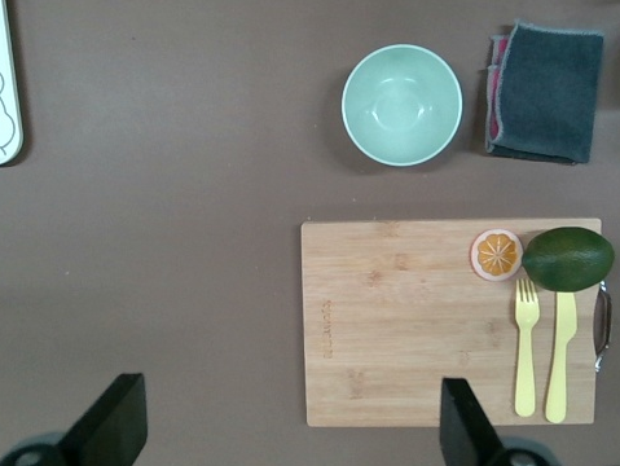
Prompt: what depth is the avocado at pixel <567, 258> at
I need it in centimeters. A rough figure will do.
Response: 48 cm

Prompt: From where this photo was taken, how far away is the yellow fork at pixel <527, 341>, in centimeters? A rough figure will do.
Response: 55 cm

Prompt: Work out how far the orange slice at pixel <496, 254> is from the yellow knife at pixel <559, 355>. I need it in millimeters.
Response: 137 mm

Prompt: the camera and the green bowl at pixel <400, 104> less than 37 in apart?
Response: Yes

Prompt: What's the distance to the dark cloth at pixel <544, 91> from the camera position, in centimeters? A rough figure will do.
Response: 51 cm

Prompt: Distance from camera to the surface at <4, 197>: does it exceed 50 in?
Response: No

